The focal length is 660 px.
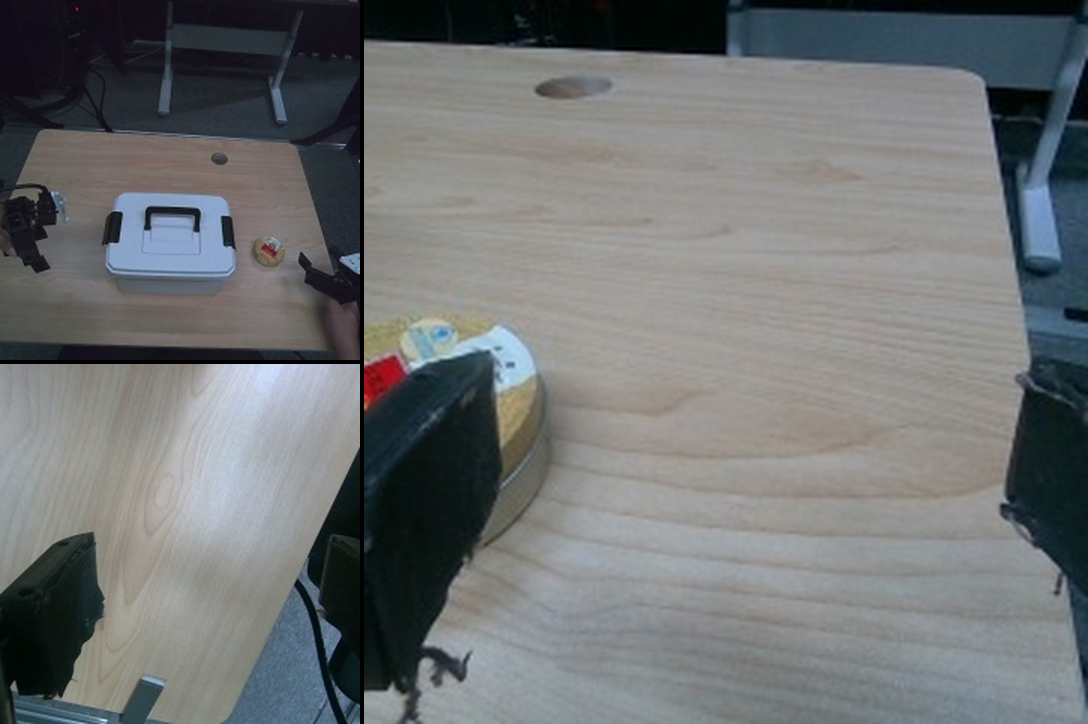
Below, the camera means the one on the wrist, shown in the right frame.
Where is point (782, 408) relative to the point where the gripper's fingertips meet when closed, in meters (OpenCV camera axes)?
(0.013, 0.007, 0.072)

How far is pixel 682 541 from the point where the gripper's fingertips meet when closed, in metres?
0.053

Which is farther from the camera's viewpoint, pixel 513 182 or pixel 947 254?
pixel 513 182

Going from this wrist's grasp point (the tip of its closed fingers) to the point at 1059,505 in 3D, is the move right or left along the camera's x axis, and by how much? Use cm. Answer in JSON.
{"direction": "right", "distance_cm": 4.0}

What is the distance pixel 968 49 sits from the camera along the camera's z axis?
130.9cm

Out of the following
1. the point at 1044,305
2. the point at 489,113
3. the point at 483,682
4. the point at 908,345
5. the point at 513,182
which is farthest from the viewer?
the point at 1044,305

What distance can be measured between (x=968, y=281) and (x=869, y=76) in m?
0.242

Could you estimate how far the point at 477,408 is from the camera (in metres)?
0.085

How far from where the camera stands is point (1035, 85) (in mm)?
1334

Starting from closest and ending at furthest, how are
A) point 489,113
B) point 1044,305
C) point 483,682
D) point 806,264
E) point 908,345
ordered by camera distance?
point 483,682, point 908,345, point 806,264, point 489,113, point 1044,305

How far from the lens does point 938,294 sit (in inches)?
9.05

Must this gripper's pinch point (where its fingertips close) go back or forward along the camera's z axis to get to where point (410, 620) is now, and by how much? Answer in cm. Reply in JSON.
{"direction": "back", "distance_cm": 4.6}

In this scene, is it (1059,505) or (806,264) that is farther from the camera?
(806,264)

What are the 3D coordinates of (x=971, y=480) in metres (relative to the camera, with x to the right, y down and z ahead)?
(0.061, 0.029, 0.166)

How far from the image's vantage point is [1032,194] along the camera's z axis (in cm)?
146.4

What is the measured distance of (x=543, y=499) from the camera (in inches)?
6.23

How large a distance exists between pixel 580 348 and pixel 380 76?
0.350 m

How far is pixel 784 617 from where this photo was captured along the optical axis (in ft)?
0.448

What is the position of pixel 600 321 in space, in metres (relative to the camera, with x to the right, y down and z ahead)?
(-0.042, -0.014, 0.216)

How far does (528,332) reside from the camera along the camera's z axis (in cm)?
21.0

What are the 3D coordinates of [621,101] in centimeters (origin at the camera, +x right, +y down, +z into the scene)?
(-6.2, -15.6, 38.8)

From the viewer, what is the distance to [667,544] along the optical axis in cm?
15.0

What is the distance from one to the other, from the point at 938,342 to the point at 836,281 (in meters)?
0.044

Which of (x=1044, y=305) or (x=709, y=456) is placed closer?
(x=709, y=456)

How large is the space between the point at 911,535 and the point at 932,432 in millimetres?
35

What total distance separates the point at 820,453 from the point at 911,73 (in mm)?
342

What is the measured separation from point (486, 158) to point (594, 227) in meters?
0.098
